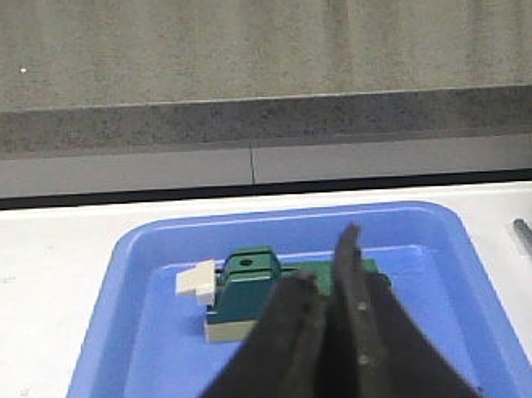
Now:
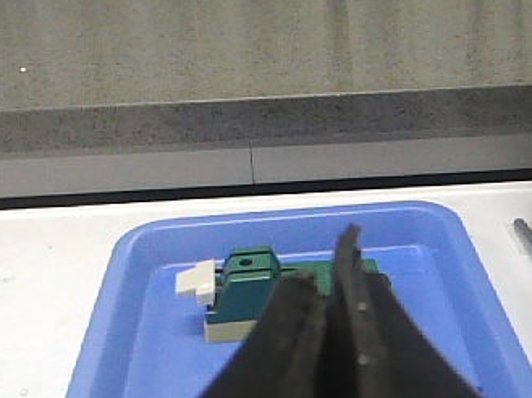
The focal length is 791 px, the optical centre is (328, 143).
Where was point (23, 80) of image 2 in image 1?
[23, 80]
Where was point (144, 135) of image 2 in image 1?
[145, 135]
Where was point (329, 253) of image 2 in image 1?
[329, 253]
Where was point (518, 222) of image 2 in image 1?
[518, 222]
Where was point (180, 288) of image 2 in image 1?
[180, 288]
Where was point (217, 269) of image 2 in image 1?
[217, 269]
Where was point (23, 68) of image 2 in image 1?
[23, 69]
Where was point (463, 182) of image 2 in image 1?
[463, 182]
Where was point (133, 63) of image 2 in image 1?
[133, 64]
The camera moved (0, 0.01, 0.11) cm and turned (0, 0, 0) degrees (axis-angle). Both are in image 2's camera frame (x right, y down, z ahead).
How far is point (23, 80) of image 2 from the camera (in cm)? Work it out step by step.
Same point in image 1: (23, 80)
Lens distortion: small
Corrected for the turn = (23, 80) rotated by (0, 0, 0) degrees = (23, 80)
Parallax in x = 23 - 23 = 0 px, too small to triangulate
Estimated depth ≈ 75.8 cm
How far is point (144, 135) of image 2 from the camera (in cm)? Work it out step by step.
Same point in image 1: (145, 135)
Lens distortion: small
Corrected for the turn = (145, 135) rotated by (0, 0, 0) degrees = (145, 135)
Parallax in x = 145 - 144 = 1 px, too small to triangulate
Estimated depth ≈ 69.8 cm
